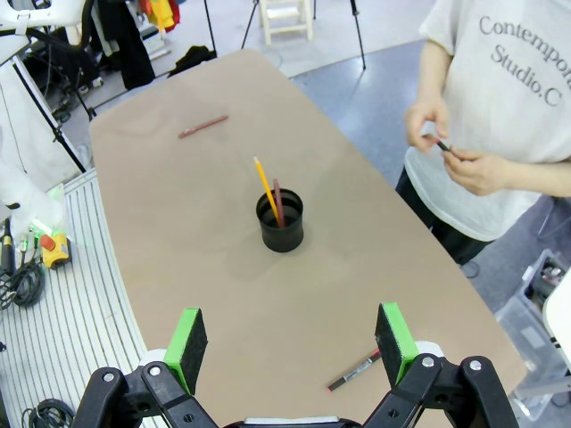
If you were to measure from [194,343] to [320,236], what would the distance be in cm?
52.2

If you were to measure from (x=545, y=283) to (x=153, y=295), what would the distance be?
1.657 meters

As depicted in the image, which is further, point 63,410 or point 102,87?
point 102,87

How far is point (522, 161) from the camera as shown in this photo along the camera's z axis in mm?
494

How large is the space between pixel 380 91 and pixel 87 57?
2.581 meters

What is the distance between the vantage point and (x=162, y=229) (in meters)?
0.665

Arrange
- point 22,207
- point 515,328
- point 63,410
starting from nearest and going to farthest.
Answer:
point 63,410
point 22,207
point 515,328

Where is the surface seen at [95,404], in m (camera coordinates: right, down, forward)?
(-0.057, 0.055, 0.074)

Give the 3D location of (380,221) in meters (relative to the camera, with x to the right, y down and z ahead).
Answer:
(0.193, -0.002, 0.643)

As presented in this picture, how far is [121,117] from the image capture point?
0.867 meters

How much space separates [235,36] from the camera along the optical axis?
105.28 inches

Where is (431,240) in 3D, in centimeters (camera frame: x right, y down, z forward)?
(29.6, 3.6, 61.3)

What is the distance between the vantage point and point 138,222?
26.73 inches

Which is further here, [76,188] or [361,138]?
[361,138]

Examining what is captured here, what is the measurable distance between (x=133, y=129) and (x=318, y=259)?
0.636m

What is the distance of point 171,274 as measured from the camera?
2.014 ft

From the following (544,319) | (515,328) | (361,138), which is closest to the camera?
(544,319)

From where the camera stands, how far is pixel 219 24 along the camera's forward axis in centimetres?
284.1

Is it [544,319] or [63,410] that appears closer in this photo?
[544,319]

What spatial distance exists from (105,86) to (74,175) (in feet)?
3.629

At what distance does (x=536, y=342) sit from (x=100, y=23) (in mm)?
2857

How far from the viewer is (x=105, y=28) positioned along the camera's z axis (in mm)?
1366

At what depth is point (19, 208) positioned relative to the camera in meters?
0.699
